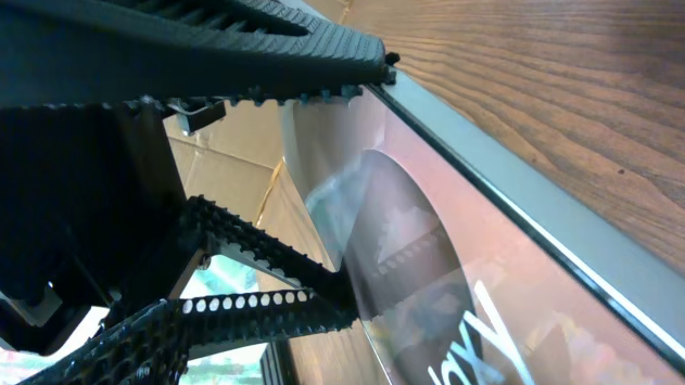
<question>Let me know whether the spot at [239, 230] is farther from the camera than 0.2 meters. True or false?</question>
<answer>False.</answer>
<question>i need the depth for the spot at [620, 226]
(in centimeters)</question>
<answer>19.5 centimeters.</answer>
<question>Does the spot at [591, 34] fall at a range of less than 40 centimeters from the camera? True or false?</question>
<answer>True.</answer>
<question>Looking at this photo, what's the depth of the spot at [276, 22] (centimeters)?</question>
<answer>6.3 centimeters.</answer>
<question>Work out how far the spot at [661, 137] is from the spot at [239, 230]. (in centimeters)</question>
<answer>22.3 centimeters.</answer>
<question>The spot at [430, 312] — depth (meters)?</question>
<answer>0.074 meters.</answer>
